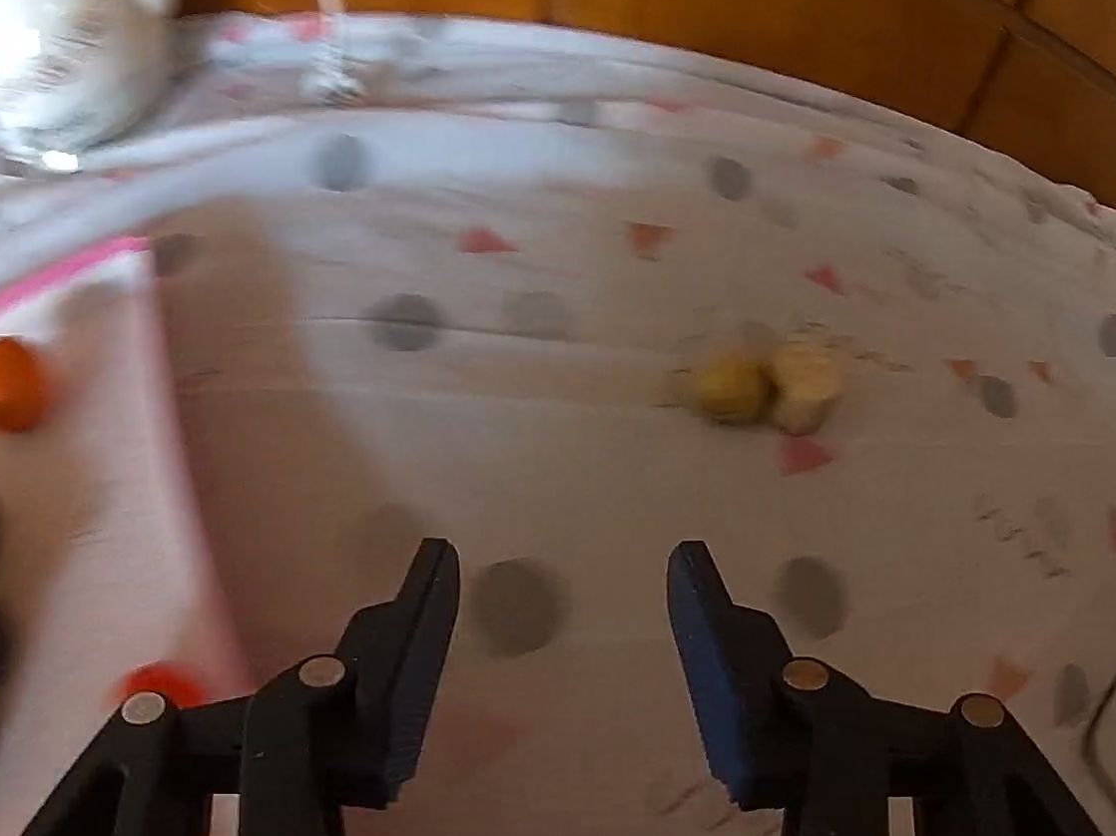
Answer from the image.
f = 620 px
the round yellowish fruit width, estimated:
1.3 in
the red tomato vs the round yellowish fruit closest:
the red tomato
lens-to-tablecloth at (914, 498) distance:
9.1 in
